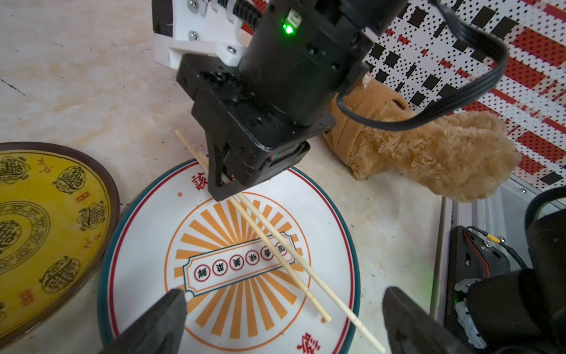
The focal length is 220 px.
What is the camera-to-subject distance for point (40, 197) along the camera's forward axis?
0.605 ft

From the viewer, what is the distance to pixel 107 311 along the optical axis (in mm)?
144

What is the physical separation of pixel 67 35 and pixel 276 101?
0.37 m

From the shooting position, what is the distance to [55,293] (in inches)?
6.03

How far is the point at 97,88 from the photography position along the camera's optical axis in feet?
0.87

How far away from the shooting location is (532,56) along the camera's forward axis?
1.050 ft

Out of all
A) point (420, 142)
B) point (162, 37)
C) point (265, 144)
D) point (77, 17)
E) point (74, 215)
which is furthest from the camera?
point (77, 17)

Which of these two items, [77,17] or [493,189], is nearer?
[493,189]

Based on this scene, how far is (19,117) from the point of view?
0.22 meters

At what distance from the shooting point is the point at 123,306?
0.15 meters

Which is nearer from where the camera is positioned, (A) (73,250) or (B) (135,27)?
(A) (73,250)

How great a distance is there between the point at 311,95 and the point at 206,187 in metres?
0.15

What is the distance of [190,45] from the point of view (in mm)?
153

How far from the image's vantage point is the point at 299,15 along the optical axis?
0.329 ft

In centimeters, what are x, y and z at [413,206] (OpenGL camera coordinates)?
(17.3, -3.6, -29.9)

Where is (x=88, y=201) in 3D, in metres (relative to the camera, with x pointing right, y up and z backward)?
(-0.164, -0.019, -0.191)

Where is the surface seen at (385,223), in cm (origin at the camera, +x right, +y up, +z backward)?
(12.2, -5.1, -27.1)

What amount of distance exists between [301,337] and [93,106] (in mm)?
302

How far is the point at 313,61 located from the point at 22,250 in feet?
0.76

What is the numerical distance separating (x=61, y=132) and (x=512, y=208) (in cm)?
59.6

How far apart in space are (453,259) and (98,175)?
14.62 inches

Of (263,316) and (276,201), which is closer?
(263,316)

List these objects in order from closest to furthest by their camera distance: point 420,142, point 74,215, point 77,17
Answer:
point 74,215 < point 420,142 < point 77,17
